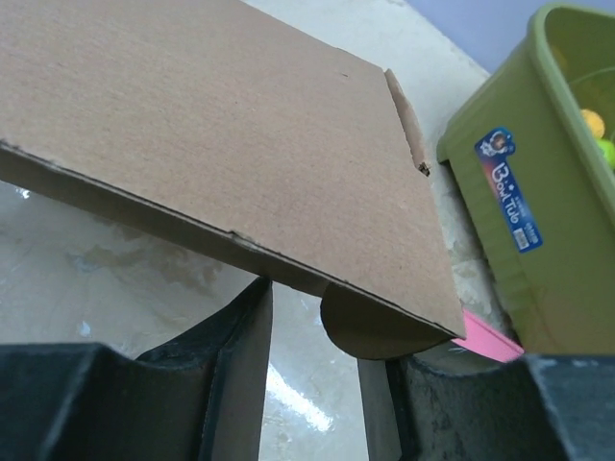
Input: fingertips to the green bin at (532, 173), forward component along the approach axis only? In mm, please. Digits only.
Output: 172
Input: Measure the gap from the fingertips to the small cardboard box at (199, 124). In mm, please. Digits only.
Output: 75
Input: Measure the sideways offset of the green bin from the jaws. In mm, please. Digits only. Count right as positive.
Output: 192
